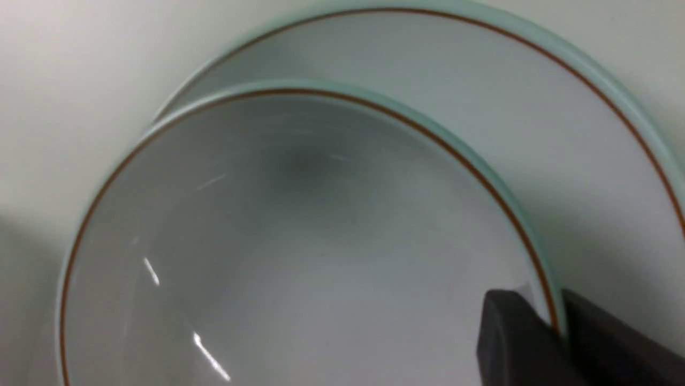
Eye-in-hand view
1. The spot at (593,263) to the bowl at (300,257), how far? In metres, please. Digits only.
0.084
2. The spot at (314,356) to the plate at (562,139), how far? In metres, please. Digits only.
0.097
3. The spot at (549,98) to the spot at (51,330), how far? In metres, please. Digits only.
0.199
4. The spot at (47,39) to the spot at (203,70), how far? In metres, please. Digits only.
0.072
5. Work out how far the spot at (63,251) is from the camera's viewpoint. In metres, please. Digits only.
0.190
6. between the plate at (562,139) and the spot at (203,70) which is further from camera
spot at (203,70)
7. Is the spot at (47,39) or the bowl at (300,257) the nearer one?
bowl at (300,257)
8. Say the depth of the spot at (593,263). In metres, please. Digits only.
0.137
